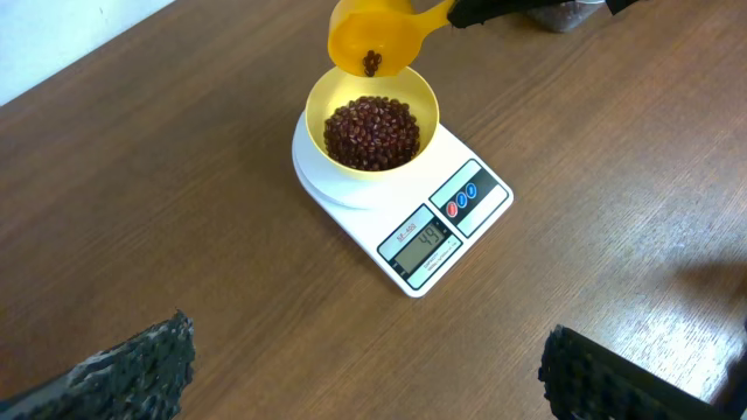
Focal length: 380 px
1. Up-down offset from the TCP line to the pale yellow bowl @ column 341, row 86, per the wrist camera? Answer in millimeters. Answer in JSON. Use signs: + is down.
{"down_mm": -17}
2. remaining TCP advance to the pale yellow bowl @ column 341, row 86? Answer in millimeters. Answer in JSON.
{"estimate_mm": 318}
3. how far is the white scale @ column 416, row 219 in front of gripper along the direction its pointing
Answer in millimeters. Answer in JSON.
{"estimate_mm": 260}
